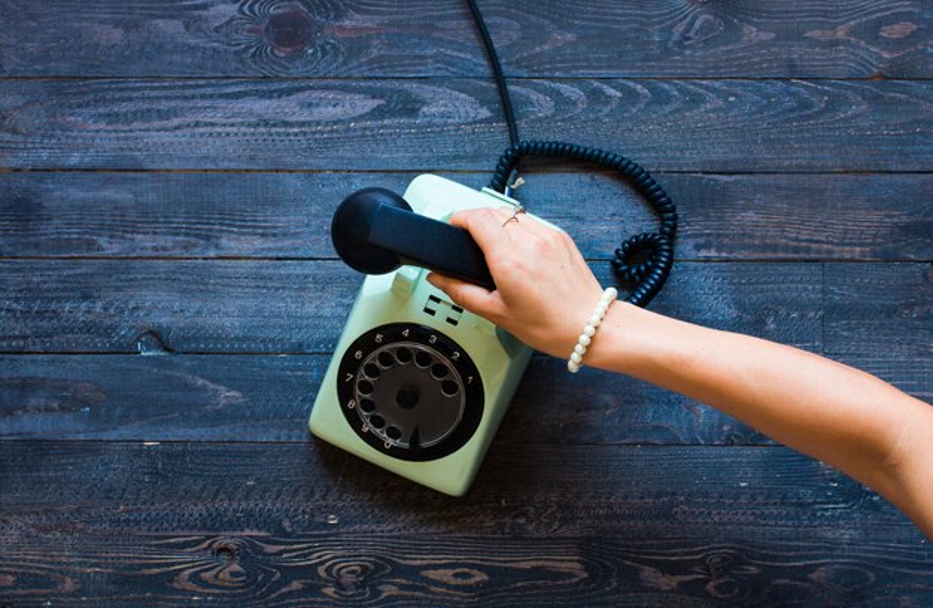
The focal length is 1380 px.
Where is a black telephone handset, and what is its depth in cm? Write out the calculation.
Position in the image: (403, 239)
Edges: (334, 216), (488, 267)
Span in pixels = sqrt((488 - 334)**2 + (267 - 216)**2) = 162 px
Actual span ~ 10.4 cm
Distance = focal length * actual span / span in pixels = 1380 * 10.4 / 162 = 88.6 cm
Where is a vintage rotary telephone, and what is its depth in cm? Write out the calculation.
Position in the image: (415, 339)
Edges: (409, 187), (427, 485)
Span in pixels = sqrt((427 - 409)**2 + (485 - 187)**2) = 299 px
Actual span ~ 21.4 cm
Distance = focal length * actual span / span in pixels = 1380 * 21.4 / 299 = 98.8 cm
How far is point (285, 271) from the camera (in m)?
1.071
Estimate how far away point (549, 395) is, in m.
1.062
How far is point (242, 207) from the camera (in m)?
1.078
